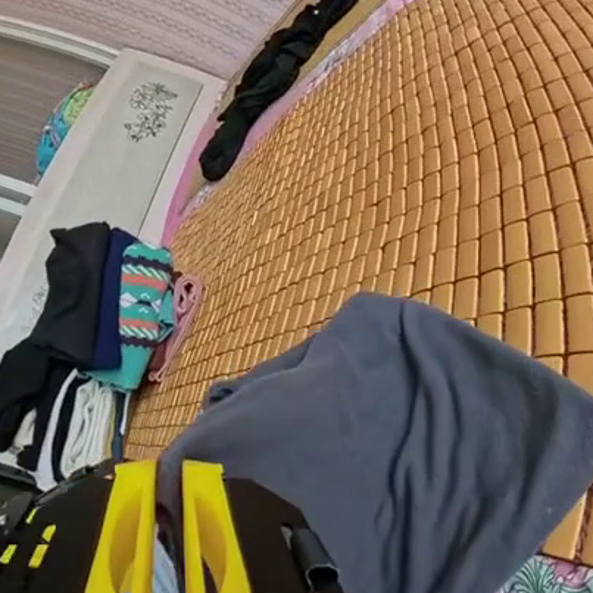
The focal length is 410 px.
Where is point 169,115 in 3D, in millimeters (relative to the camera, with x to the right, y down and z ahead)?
(-517, -881, 1896)

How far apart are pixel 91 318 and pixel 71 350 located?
3.52 inches

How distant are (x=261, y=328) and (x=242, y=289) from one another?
0.154 metres

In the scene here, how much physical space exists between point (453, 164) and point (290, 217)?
325mm

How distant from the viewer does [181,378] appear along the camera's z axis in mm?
795

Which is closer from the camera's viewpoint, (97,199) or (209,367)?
(209,367)

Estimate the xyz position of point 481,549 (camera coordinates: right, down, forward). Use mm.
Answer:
(116, 128, 203)

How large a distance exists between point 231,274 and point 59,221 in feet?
3.374

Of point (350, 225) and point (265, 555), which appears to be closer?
point (265, 555)

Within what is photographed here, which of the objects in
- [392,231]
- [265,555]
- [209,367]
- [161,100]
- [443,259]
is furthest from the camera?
[161,100]

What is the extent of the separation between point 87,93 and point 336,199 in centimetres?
180.5

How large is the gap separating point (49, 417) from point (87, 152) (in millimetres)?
1242

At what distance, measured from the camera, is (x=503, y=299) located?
12.87 inches

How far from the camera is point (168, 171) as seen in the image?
1.768 m

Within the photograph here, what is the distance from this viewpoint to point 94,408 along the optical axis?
93.0 cm

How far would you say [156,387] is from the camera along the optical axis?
928 mm

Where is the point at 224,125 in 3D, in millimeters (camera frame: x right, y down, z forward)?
(-193, -557, 1336)

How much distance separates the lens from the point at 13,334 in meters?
1.242

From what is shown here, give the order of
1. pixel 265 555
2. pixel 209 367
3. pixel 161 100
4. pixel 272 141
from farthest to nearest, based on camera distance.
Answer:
pixel 161 100 → pixel 272 141 → pixel 209 367 → pixel 265 555

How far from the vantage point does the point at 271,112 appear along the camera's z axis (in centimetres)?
116.9

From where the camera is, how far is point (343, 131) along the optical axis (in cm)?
72.2

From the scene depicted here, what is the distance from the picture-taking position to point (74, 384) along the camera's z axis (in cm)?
90.7

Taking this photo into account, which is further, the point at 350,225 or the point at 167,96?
the point at 167,96
